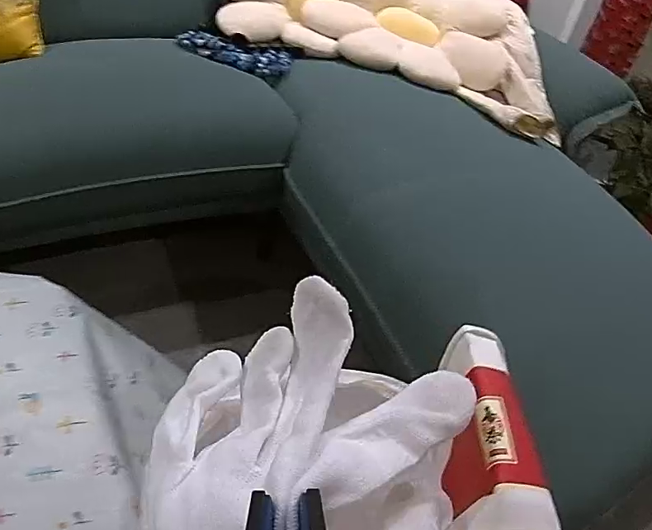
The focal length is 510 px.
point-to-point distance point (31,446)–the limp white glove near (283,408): 24.8 centimetres
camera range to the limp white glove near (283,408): 14.0 centimetres
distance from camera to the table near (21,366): 32.9 centimetres
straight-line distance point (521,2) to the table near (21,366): 179.4 centimetres
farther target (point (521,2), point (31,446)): point (521,2)
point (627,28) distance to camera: 149.1 centimetres
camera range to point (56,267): 99.0 centimetres
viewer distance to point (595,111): 122.9 centimetres
